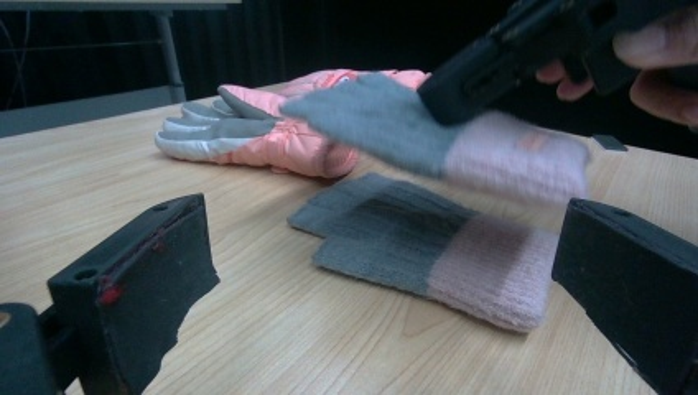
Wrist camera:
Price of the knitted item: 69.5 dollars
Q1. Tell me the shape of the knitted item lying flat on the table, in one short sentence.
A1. It is long and flat, roughly rectangular, and splits into two parts at one end.

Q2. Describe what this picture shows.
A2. A black gripper holds a grey and pink knitted item above a similar one on a wooden table, with pink and grey padded gloves behind them.

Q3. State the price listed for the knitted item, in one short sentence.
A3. The knitted item is priced at 69.5 dollars.

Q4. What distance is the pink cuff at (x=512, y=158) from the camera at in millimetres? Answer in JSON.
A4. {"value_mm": 143}

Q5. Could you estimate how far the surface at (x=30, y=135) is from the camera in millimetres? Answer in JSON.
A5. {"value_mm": 392}

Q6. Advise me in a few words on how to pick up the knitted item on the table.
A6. Pinch the fabric gently, without snagging it.

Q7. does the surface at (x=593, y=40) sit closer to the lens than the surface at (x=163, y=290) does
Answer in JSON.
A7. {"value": false}

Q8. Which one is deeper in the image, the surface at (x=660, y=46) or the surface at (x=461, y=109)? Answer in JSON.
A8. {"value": "surface at (x=461, y=109)"}

